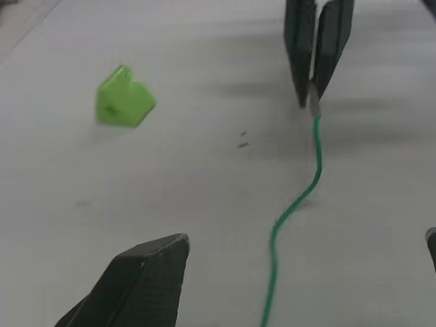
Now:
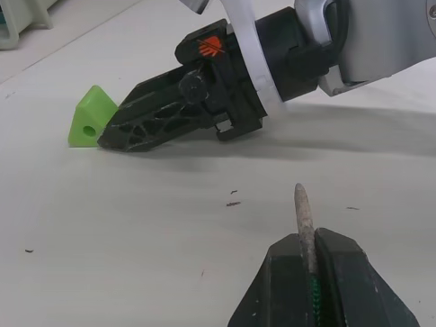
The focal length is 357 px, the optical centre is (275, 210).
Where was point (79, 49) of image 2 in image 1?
[61, 21]
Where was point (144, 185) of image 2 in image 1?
[164, 136]
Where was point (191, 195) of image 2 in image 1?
[207, 139]
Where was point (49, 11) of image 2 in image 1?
out of view
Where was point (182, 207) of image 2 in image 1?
[202, 149]
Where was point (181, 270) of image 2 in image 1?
[214, 195]
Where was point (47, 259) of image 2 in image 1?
[103, 203]
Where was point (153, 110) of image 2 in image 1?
moved
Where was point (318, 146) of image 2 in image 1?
hidden
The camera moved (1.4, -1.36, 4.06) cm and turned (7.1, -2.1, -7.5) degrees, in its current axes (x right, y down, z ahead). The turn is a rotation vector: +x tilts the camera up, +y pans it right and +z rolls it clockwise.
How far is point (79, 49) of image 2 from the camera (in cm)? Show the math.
Match in image 1: (61, 21)
Lens distortion: small
Without the rotation = (61, 21) rotated by (-7.1, 2.1, 7.5) degrees = (112, 54)
Shift in x = 112 - 79 = 33 px
Pixels from centre = 112 - 275 = -163 px
Depth = (focal length × move right - pixels from centre × move ahead) / shift = (357 × 1.4 - (-163) × 4.06) / 33 = (499.8 - (-661.78)) / 33 = 1161.58 / 33 = 35.2 cm
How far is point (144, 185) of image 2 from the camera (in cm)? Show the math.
Match in image 1: (164, 136)
Lens distortion: small
Without the rotation = (164, 136) rotated by (-7.1, 2.1, 7.5) degrees = (188, 169)
Shift in x = 188 - 144 = 44 px
Pixels from centre = 188 - 275 = -87 px
Depth = (focal length × move right - pixels from centre × move ahead) / shift = (357 × 1.4 - (-87) × 4.06) / 44 = (499.8 - (-353.22)) / 44 = 853.02 / 44 = 19.4 cm
